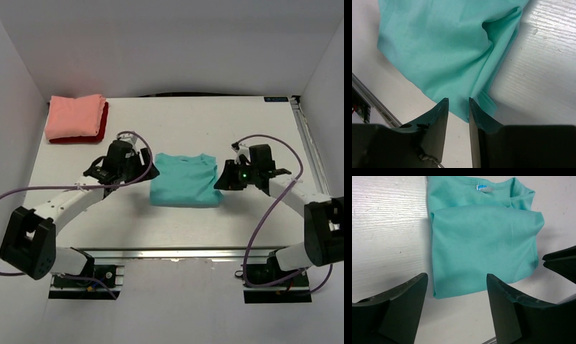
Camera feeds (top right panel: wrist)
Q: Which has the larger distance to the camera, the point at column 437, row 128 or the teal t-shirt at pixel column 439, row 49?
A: The teal t-shirt at pixel column 439, row 49
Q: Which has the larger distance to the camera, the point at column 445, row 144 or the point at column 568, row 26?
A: The point at column 445, row 144
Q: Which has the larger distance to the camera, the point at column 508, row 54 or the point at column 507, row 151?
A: The point at column 508, row 54
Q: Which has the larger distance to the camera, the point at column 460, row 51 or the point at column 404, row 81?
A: The point at column 404, row 81
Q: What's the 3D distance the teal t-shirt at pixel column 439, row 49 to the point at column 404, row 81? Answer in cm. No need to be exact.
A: About 17 cm
